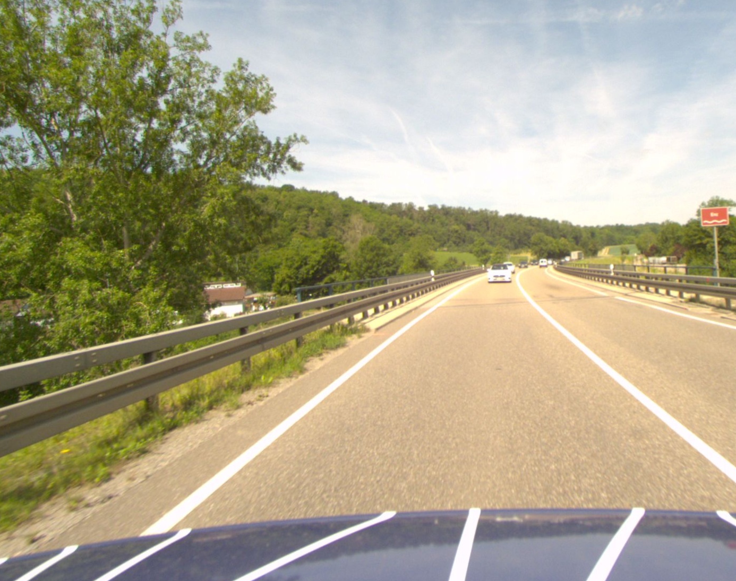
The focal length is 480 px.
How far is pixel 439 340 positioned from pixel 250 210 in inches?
912

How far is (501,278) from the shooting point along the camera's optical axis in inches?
1455

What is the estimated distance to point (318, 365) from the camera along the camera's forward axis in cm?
874

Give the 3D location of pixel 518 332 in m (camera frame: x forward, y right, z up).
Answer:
(10.80, 3.57, -0.99)

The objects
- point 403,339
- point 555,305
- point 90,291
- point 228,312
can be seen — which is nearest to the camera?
point 403,339

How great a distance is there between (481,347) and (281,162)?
84.0ft

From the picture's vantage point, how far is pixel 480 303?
19.8 metres

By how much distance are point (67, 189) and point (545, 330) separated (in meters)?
26.7

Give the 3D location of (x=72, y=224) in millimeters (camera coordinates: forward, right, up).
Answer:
(27940, -14054, 3358)

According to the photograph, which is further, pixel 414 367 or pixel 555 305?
pixel 555 305

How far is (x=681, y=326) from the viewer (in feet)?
33.3

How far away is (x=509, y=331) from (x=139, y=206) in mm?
19725

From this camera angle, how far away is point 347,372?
26.3ft

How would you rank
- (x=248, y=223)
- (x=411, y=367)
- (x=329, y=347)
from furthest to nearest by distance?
(x=248, y=223), (x=329, y=347), (x=411, y=367)

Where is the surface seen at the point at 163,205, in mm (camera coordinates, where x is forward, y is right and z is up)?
(29331, -10526, 4711)

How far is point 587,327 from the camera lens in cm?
1109

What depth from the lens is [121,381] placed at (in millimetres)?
5436

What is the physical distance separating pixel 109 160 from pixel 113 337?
31.1 ft

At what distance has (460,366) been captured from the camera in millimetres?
7737

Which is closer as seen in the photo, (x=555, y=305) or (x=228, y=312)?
(x=555, y=305)

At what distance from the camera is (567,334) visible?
1015 cm

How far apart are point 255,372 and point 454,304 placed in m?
12.4

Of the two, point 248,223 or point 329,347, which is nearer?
point 329,347
